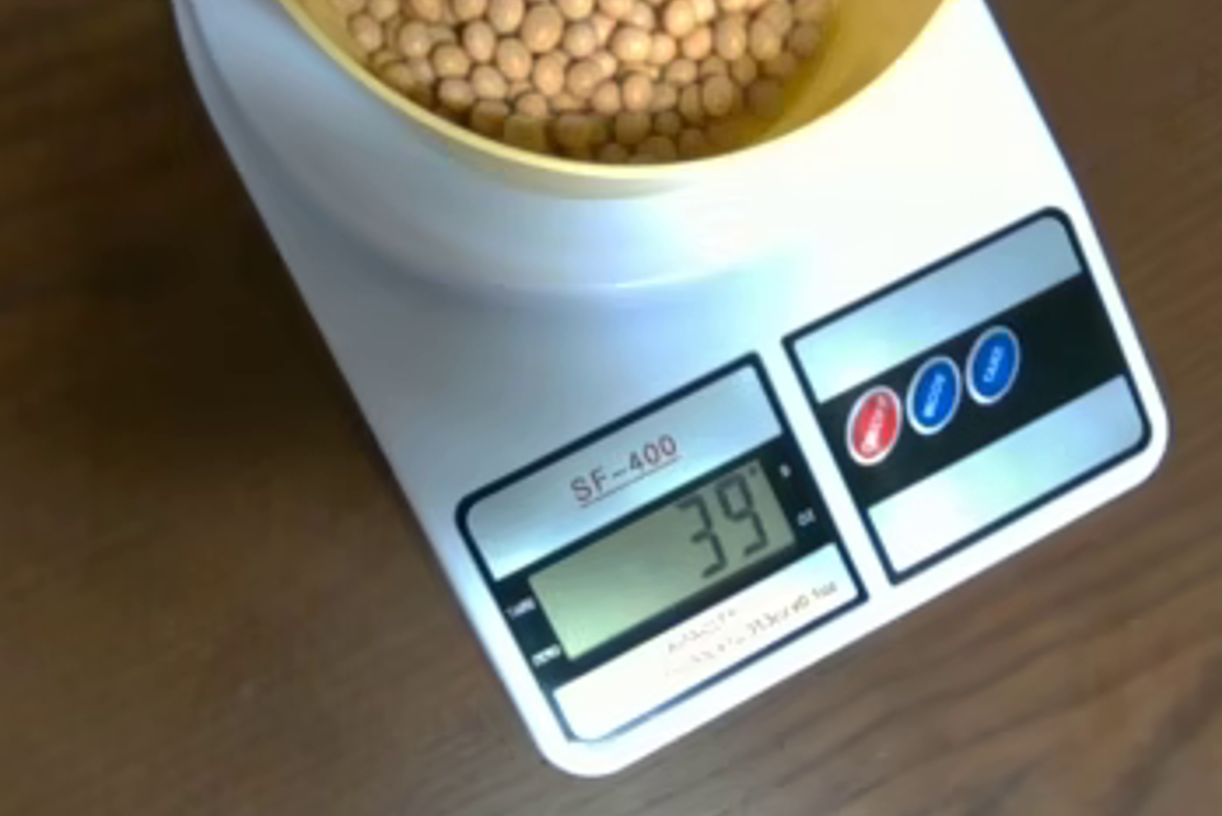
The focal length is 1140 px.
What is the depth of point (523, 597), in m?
0.22
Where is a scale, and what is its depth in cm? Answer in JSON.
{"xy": [744, 400], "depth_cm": 22.6}
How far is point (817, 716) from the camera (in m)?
0.25
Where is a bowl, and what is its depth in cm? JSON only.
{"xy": [884, 15], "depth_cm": 18.1}
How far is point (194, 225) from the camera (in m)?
0.23
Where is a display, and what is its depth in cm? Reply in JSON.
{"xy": [712, 530], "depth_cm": 22.7}
